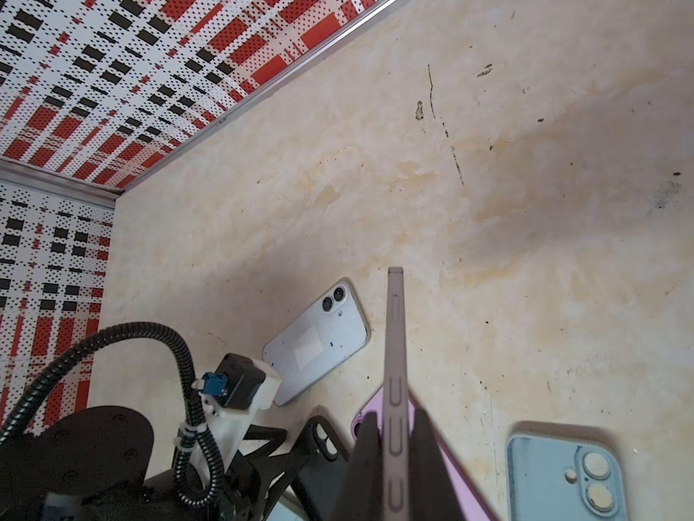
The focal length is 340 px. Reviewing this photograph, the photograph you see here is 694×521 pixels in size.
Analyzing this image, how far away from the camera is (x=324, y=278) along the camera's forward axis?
1.327 feet

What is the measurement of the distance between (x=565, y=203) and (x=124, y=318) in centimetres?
73.4

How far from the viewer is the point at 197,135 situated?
71.0 cm

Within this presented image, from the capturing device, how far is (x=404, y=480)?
7.0cm

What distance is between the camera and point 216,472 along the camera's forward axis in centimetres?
27.8

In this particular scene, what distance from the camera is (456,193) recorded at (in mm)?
318

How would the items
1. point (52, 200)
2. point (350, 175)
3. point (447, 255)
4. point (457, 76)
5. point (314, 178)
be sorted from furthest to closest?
point (52, 200) > point (314, 178) > point (350, 175) > point (457, 76) > point (447, 255)

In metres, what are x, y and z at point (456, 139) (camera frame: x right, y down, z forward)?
(0.111, -0.113, 0.326)

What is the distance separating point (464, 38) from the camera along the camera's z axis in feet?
1.115

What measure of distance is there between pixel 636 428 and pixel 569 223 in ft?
0.455

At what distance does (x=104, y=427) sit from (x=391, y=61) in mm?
410

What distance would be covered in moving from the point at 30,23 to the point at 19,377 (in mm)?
557

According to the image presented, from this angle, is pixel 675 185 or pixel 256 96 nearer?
pixel 675 185

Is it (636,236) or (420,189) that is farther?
(420,189)

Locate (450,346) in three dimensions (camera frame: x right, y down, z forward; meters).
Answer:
(0.093, 0.071, 0.299)

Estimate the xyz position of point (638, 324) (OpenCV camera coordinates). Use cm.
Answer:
(20.2, 4.2, 21.8)

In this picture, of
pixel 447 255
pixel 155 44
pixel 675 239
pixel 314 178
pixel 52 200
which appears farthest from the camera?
pixel 52 200

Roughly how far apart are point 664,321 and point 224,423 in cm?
33.0

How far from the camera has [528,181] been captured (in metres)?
0.277

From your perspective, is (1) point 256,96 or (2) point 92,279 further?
(2) point 92,279

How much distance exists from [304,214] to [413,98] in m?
0.187

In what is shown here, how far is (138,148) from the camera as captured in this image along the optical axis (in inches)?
29.26

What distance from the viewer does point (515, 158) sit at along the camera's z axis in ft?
0.943
